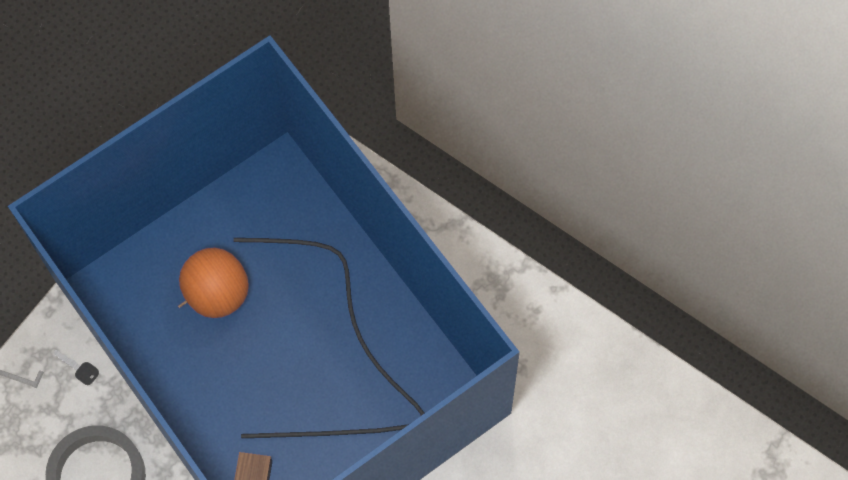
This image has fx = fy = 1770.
Prompt: depth from camera for the key @ (81, 369)
Use metres. Leave out the unit.
Response: 1.84

Prompt: What depth does the camera see the surface at (467, 234) at, in metres? Leave out the unit.
Response: 1.89

Prompt: What's the distance to the surface at (488, 154) from the camera position, in metres? Leave out the unit.
Response: 2.53

Prompt: Which lies at the greater depth: the surface at (82, 36) or the surface at (285, 416)?
Response: surface at (82, 36)

